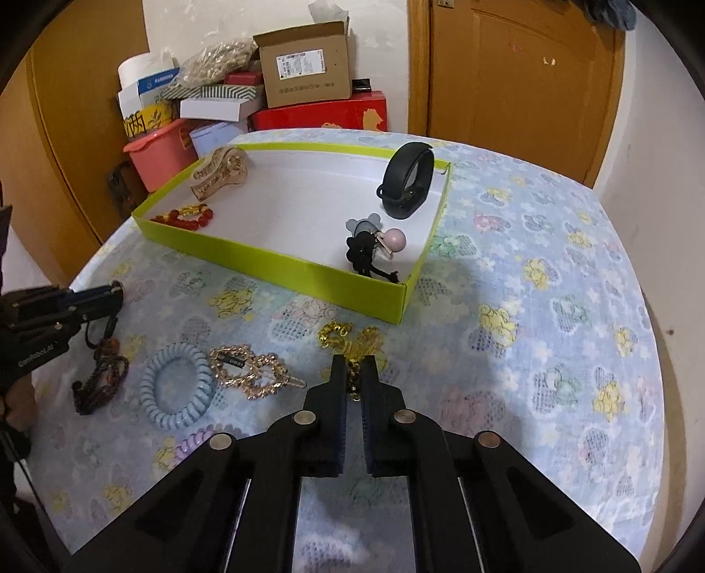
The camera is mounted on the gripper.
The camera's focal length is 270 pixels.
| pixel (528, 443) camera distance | 10 centimeters |
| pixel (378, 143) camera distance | 31 centimeters |
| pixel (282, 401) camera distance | 12 centimeters |
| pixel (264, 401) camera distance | 12 centimeters |
